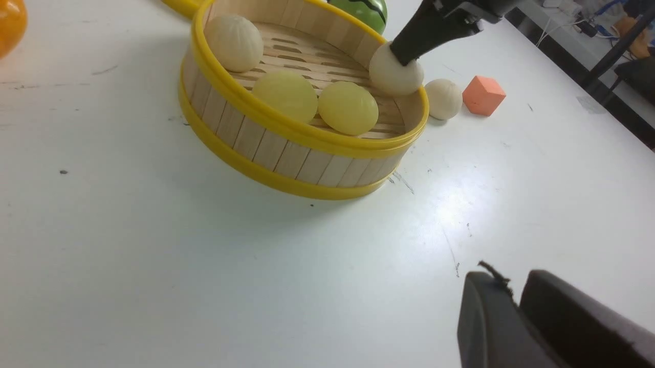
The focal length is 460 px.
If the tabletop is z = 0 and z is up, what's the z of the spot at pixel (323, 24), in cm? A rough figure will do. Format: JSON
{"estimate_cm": 5}
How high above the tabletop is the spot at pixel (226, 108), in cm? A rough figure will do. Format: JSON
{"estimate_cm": 4}
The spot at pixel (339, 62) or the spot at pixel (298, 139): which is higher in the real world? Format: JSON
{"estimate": "spot at pixel (298, 139)"}
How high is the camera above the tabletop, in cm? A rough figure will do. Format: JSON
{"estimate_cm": 27}
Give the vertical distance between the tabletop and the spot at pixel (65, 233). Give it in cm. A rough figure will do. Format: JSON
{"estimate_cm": 0}
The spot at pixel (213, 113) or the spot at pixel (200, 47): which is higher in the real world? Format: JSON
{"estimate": "spot at pixel (200, 47)"}
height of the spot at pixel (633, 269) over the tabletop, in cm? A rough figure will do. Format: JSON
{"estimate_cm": 0}
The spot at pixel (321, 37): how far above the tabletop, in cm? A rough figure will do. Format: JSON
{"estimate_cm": 3}
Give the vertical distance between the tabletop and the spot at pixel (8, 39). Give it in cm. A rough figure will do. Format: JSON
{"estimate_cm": 3}
